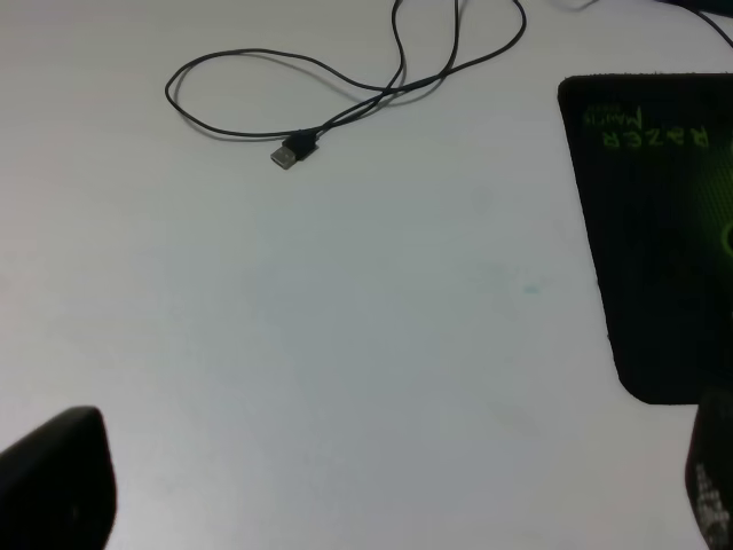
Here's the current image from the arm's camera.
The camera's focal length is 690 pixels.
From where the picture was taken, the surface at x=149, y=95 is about 48.5 cm away.
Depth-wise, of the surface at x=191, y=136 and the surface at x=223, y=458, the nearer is the surface at x=223, y=458.
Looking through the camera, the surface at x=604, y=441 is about 36.2 cm away.
